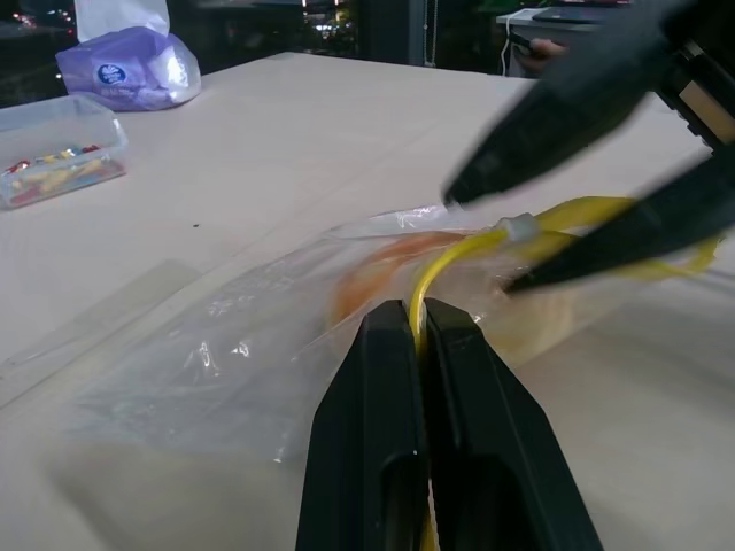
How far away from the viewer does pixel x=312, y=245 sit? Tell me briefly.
The depth is 10.3 inches.
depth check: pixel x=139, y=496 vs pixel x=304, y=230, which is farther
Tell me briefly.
Pixel x=304, y=230 is further.
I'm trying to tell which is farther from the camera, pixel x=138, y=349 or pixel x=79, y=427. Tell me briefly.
I think pixel x=138, y=349.
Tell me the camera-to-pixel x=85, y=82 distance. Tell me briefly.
19.1 inches from the camera.
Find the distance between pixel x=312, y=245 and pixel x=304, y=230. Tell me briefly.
Roughly 0.7 inches.
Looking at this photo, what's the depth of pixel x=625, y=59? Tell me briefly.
Pixel x=625, y=59 sits about 4.5 inches away.
